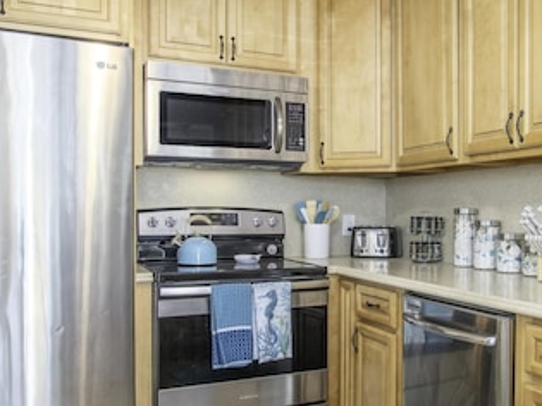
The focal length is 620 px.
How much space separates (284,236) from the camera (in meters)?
3.40

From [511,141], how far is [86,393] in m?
1.81

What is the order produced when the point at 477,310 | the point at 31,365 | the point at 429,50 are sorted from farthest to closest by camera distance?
the point at 429,50 > the point at 31,365 > the point at 477,310

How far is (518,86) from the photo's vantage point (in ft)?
7.15

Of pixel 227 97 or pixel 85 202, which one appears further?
pixel 227 97

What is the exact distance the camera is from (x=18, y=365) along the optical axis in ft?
7.48

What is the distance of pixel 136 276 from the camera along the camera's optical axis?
2.62 metres

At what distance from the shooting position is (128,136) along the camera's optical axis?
2442mm

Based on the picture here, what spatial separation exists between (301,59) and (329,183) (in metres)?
0.73

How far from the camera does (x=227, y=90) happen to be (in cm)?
299

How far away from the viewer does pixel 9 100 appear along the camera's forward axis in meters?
2.30

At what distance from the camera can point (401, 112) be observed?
298cm

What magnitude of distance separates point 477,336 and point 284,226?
5.47 ft

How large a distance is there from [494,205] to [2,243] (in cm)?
197

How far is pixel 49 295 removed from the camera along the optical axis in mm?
2314

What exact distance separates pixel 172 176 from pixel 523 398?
6.83 ft

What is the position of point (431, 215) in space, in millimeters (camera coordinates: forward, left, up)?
(3186, -844, -67)

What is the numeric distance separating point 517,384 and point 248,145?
5.76ft

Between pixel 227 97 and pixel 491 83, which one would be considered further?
pixel 227 97

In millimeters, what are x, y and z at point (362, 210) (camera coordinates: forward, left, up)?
(3574, -534, -45)

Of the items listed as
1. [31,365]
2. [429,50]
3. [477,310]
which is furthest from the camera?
[429,50]

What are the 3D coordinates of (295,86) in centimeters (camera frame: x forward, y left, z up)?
(311, -13, 57)
